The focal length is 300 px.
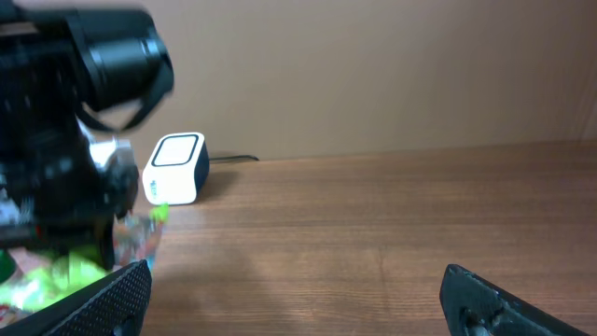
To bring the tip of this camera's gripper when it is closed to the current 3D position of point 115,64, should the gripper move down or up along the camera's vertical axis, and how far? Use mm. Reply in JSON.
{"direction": "up", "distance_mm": 100}

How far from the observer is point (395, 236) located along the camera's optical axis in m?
0.387

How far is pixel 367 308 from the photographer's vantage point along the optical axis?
29.6 centimetres

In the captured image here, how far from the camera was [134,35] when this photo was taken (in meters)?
0.205

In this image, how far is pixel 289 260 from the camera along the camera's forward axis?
36.6 centimetres

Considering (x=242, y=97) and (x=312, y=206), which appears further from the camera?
(x=242, y=97)

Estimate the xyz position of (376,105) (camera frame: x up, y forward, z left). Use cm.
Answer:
(11.6, 57.6, -15.4)

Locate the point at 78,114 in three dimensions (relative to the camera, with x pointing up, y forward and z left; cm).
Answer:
(3.5, 20.0, 14.4)

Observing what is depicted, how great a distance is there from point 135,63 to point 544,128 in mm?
694

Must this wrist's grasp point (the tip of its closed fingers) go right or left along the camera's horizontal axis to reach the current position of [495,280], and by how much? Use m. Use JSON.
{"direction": "right", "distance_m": 0.208}

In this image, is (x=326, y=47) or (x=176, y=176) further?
(x=326, y=47)

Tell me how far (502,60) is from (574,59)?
0.117m

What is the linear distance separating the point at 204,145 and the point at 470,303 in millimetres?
521

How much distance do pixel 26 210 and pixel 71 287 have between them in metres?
0.064

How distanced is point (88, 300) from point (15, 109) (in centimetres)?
16.5

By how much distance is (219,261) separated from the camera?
1.234ft

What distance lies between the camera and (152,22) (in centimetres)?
22.4

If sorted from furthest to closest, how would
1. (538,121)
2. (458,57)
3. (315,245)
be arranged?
(538,121) → (458,57) → (315,245)

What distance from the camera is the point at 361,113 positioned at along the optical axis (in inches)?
23.04

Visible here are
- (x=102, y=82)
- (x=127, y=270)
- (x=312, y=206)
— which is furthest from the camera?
(x=312, y=206)

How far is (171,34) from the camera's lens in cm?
53.9

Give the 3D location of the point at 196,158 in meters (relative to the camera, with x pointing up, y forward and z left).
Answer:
(0.015, 0.511, 0.168)

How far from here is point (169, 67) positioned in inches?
8.91

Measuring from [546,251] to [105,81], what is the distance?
459 millimetres

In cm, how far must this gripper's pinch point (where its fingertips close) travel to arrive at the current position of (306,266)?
27.4

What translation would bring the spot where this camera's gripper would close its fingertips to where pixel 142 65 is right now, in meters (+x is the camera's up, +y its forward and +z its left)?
(0.104, 0.112, 0.106)

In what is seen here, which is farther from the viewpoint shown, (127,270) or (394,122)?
(394,122)
